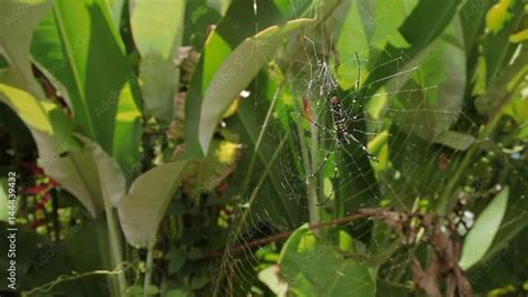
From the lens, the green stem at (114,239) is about 2.28 m away.
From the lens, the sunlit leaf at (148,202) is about 2.19 m away.
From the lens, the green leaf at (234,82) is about 2.13 m away.
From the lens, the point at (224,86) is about 2.13 m away.
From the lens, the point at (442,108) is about 2.31 m away.
